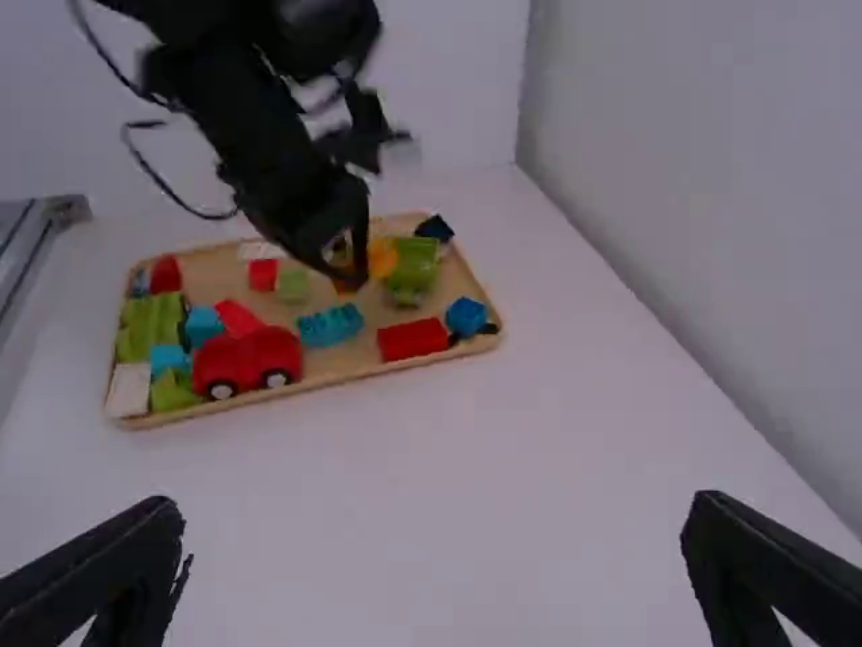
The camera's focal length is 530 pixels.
If a visual-servo error is the red car near <247, 363>'s pixel position minus the blue brick near <465, 317>'s, does the x part of that error point right or left?
Answer:
left
Someone behind the camera has a finger on the blue brick near <465, 317>. Should I tell them to slide it right or left to reach the red car near <247, 363>?
Answer:
left
